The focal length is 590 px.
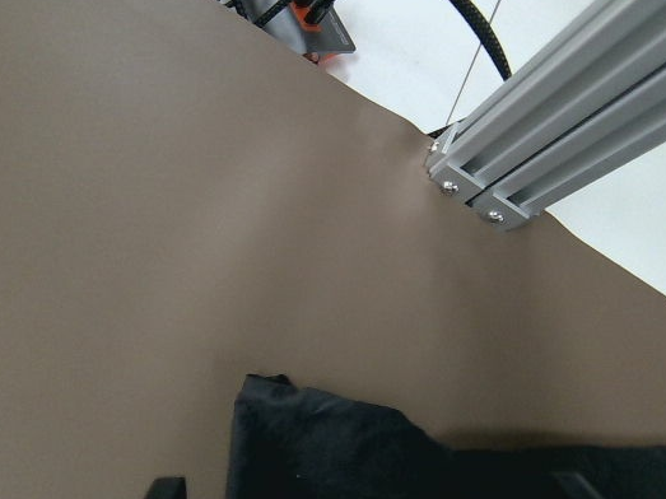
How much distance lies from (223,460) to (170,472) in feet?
0.08

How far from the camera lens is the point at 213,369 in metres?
0.27

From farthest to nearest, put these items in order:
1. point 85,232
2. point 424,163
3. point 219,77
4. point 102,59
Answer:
point 424,163
point 219,77
point 102,59
point 85,232

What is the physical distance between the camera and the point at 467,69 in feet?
1.64

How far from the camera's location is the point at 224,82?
12.59 inches

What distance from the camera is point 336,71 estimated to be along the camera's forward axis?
440 mm

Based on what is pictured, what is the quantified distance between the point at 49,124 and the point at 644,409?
36.7cm

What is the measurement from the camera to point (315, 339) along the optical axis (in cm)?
29.0

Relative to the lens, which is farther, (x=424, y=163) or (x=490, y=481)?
(x=424, y=163)

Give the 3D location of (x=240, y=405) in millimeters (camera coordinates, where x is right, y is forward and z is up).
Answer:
(-42, 262, -70)

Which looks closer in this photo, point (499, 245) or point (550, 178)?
point (550, 178)

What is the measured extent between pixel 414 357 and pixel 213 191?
0.13 m

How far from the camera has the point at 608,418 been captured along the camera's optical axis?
1.134 ft

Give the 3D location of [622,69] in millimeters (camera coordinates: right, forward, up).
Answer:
(115, 240, 71)

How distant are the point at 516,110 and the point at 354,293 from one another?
11.8 centimetres

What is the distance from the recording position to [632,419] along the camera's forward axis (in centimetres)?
35.3

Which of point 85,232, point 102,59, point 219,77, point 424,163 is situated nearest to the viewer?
point 85,232

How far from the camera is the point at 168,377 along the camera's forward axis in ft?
0.84

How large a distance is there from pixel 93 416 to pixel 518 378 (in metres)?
0.22

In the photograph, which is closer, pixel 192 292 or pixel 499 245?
pixel 192 292

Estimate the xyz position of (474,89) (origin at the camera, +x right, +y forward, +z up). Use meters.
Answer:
(0.116, 0.494, 0.131)

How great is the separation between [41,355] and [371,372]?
5.96 inches

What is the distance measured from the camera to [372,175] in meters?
0.34
